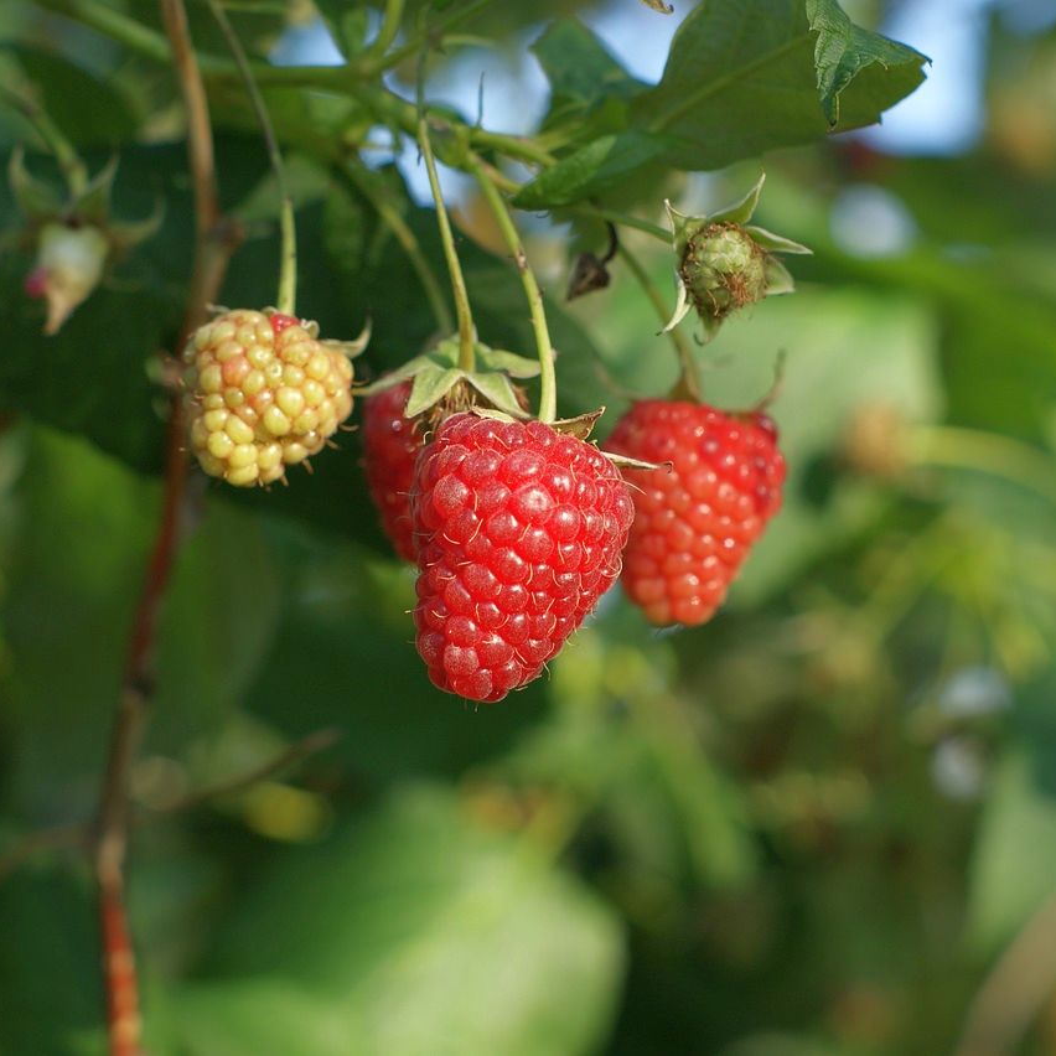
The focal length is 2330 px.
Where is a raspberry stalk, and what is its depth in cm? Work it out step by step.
Pixel: (444, 216)
Opposite edges: (422, 10), (469, 371)
Size in the image = √((469 - 422)² + (371 - 10)²) = 364 px
Actual size ≈ 3.1 cm
Distance from the camera = focal length · actual size / size in the image = 2330 · 3.1 / 364 = 19.8 cm
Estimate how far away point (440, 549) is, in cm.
19.5
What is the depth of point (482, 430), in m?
0.195
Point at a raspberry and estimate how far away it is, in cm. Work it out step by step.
Pixel: (508, 547)
Opposite edges: (474, 699), (541, 424)
Size in the image = √((541 - 474)² + (699 - 424)²) = 283 px
Actual size ≈ 2.4 cm
Distance from the camera = focal length · actual size / size in the image = 2330 · 2.4 / 283 = 19.8 cm
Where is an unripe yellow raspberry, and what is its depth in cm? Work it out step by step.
Pixel: (263, 396)
Opposite edges: (213, 476), (308, 322)
Size in the image = √((308 - 213)² + (476 - 322)²) = 181 px
Actual size ≈ 1.5 cm
Distance from the camera = focal length · actual size / size in the image = 2330 · 1.5 / 181 = 19.3 cm
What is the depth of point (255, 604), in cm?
29.1
